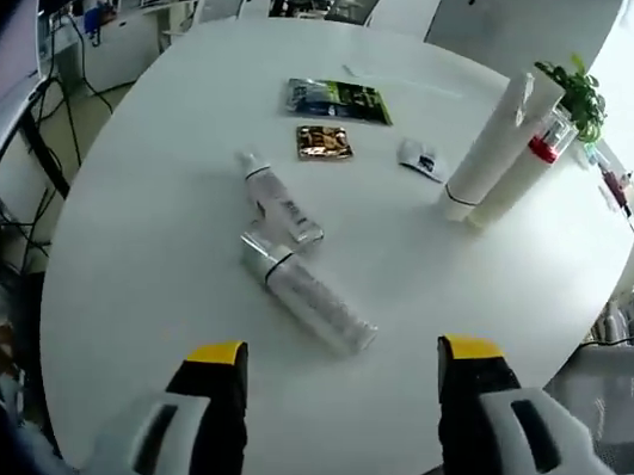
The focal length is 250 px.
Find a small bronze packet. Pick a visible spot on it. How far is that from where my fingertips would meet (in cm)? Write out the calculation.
Where the fingertips would meet: at (340, 322), depth: about 12.4 cm
Small bronze packet: at (324, 142), depth: about 28.7 cm
Ahead = object depth - fingertip depth = 28.7 - 12.4 = 16.3 cm
Right of the fingertips: about -2.2 cm
Down from the fingertips: about -14.9 cm
Distance = sqrt(ahead^2 + right^2 + down^2) = sqrt(16.3^2 + (-2.2)^2 + (-14.9)^2) = 22.2 cm
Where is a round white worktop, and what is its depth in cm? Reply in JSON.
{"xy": [161, 297], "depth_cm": 15.6}
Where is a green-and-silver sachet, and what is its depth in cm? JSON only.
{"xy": [338, 99], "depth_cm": 35.1}
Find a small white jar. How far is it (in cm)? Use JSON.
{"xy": [422, 159], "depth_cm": 31.1}
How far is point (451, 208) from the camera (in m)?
0.250
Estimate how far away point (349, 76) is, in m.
0.419
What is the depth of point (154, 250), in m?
0.175
